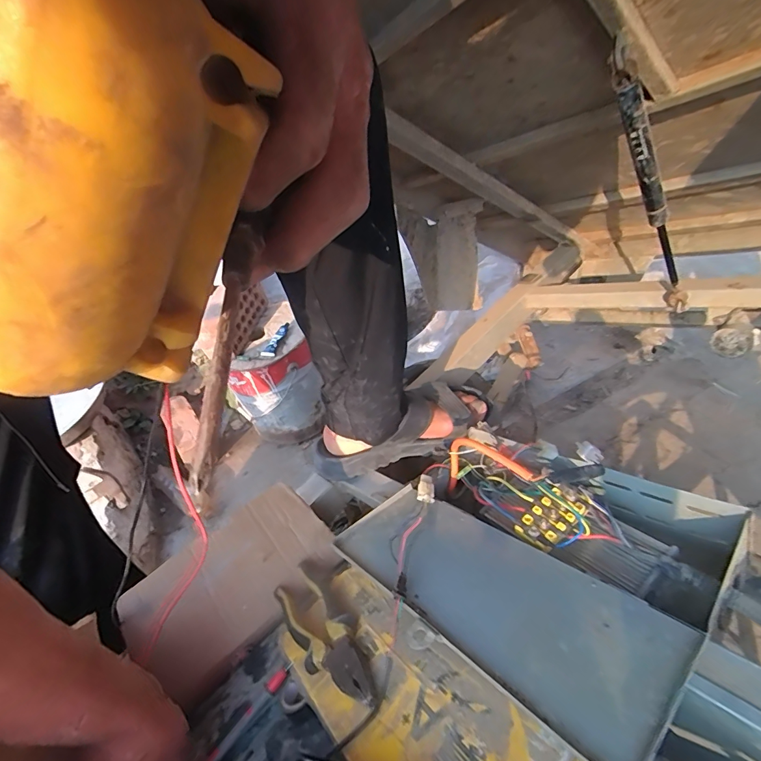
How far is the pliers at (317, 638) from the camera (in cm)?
40.5
